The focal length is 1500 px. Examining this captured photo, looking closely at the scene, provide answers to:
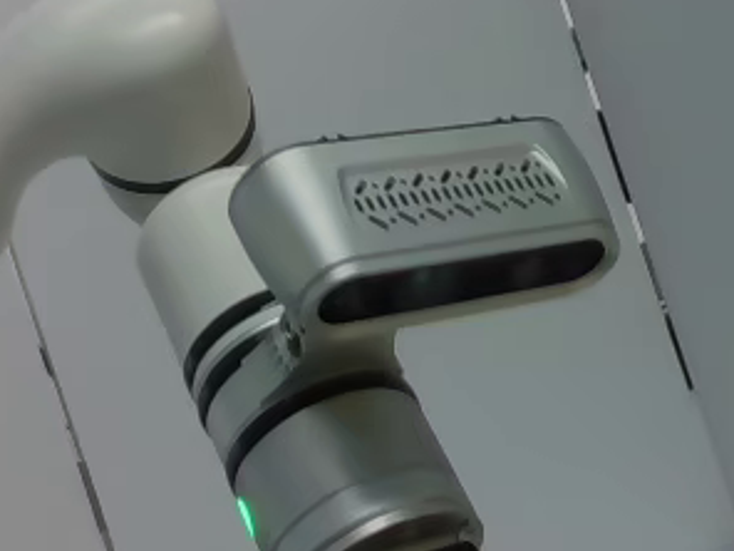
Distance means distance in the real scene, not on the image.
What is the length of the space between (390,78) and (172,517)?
1.031 feet

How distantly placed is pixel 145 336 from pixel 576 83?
1.121 ft

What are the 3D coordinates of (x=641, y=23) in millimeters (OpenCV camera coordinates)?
(177, -163, 957)

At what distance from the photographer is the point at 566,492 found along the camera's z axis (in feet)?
3.294

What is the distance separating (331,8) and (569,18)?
0.555ft

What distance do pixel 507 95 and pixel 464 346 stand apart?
17.5 cm

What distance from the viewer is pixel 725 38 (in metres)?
0.880

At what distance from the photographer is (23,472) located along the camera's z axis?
91.3 cm

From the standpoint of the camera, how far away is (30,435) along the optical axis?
91.7cm

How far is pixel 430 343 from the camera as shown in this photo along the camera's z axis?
3.243 ft

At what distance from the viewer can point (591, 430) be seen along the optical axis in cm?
101.4

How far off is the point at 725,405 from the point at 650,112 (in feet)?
0.676

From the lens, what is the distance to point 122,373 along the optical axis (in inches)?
36.77

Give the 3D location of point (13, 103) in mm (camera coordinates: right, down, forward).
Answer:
(-110, -54, 489)

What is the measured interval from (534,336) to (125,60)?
57.7 cm

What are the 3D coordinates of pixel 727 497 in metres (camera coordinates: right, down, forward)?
(0.252, 0.156, 1.034)

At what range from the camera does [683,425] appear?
1.034 metres

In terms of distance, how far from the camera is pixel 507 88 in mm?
1022
